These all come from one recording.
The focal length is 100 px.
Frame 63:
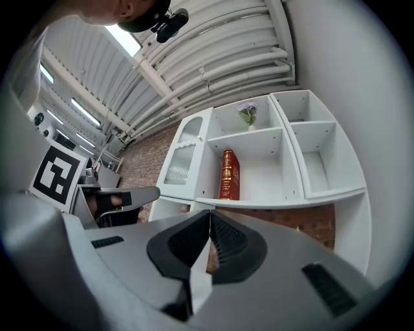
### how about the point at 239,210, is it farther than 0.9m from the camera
no

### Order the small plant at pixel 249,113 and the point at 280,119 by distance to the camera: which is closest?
the point at 280,119

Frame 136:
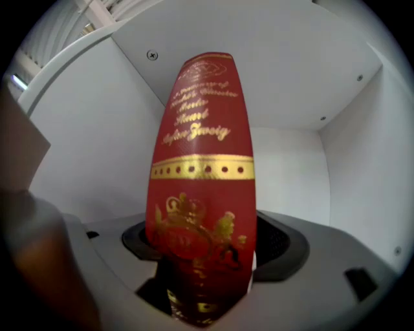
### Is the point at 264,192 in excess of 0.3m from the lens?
no

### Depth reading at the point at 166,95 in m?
0.129m

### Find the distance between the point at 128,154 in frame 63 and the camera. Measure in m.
2.463m

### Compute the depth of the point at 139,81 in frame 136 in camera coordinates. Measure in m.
0.092m

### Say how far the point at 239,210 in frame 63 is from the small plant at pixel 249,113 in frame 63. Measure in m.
0.601m

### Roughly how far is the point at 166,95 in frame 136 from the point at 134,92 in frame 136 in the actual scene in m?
0.050m

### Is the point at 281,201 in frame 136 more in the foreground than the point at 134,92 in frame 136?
no

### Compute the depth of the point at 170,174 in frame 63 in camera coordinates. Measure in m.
0.538m

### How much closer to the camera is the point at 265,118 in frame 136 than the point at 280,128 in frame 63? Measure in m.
0.201m

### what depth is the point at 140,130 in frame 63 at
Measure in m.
1.981m

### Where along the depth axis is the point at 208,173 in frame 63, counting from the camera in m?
0.519m

